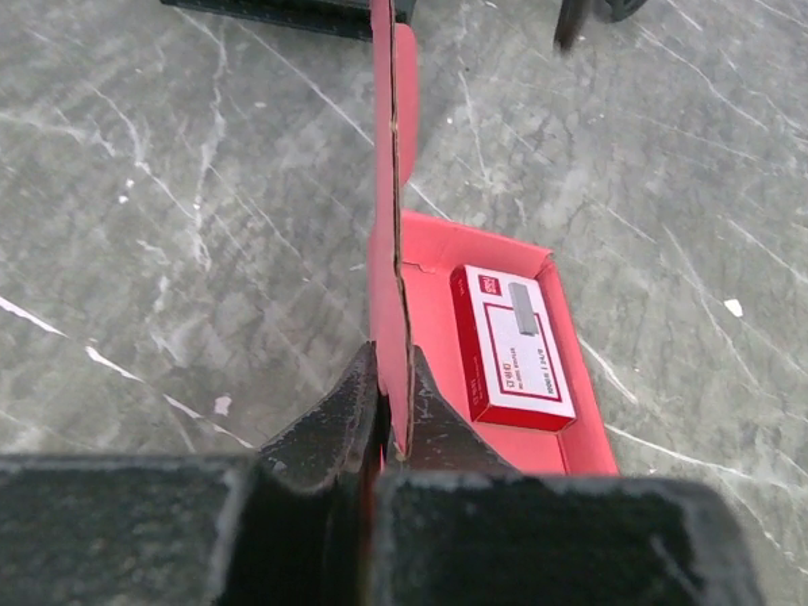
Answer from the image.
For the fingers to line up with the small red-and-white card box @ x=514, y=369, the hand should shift 4.1 centimetres to the right.
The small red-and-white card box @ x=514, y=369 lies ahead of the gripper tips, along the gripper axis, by 3.3 centimetres.
